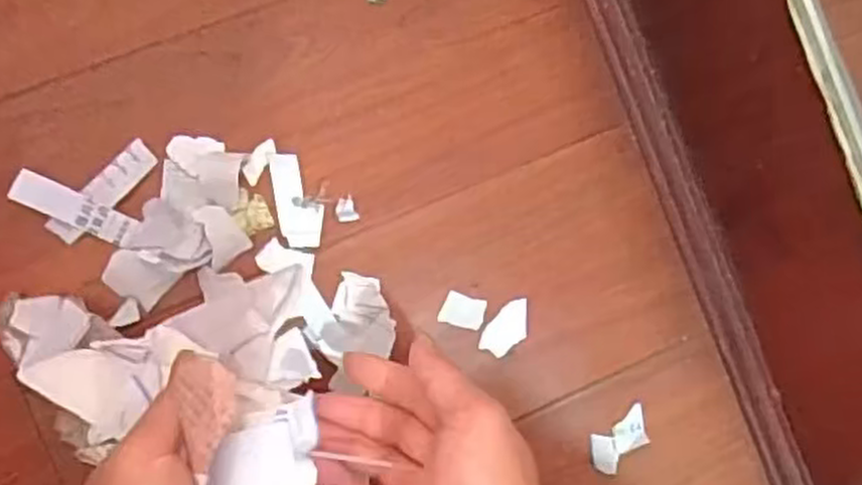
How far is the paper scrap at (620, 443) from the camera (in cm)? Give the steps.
Edges: (591, 462), (644, 423)
Physical size ≈ 3.7 cm
Apparent size = √((644 - 591)² + (462 - 423)²) = 66 px
Focal length ≈ 810 px
Distance = focal length × physical size / apparent size = 810 × 3.7 / 66 = 45.4 cm
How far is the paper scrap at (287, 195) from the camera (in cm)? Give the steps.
Edges: (290, 153), (306, 248)
Physical size ≈ 5.1 cm
Apparent size = √((306 - 290)² + (248 - 153)²) = 96 px
Distance = focal length × physical size / apparent size = 810 × 5.1 / 96 = 43.0 cm
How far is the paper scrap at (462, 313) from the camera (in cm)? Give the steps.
Edges: (442, 305), (485, 316)
Physical size ≈ 2.4 cm
Apparent size = √((485 - 442)² + (316 - 305)²) = 44 px
Distance = focal length × physical size / apparent size = 810 × 2.4 / 44 = 44.2 cm
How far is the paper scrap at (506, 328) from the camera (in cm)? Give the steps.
Edges: (526, 298), (480, 349)
Physical size ≈ 3.8 cm
Apparent size = √((526 - 480)² + (349 - 298)²) = 69 px
Distance = focal length × physical size / apparent size = 810 × 3.8 / 69 = 44.6 cm
